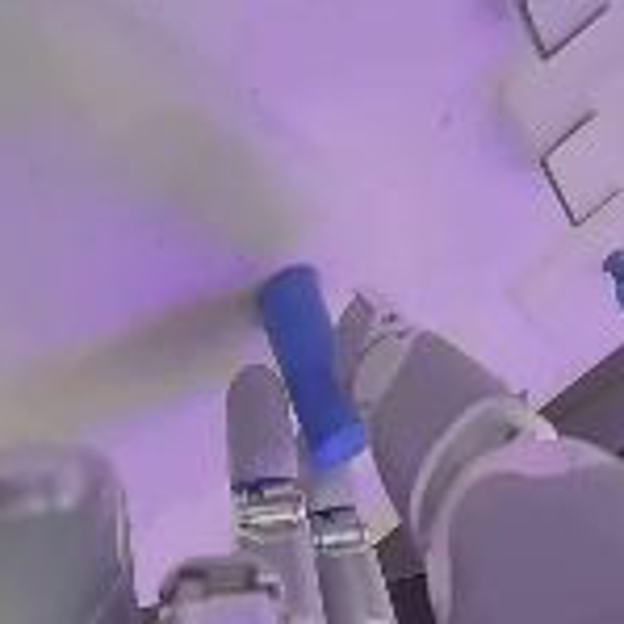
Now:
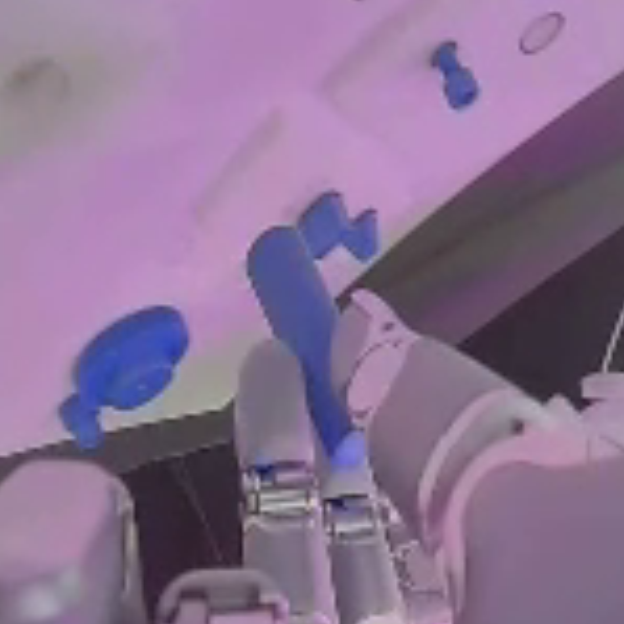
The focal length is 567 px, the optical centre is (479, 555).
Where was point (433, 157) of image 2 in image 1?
[579, 339]
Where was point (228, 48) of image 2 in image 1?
[443, 255]
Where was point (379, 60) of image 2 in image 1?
[561, 265]
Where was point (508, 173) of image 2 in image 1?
out of view
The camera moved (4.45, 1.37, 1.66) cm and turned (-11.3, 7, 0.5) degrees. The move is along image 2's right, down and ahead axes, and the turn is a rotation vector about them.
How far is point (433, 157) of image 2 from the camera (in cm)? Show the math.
Same point in image 1: (579, 339)
Lens distortion: too large to triangulate
Estimated depth ≈ 27.3 cm
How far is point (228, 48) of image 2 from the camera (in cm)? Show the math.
Same point in image 1: (443, 255)
Lens distortion: too large to triangulate
Estimated depth ≈ 13.8 cm
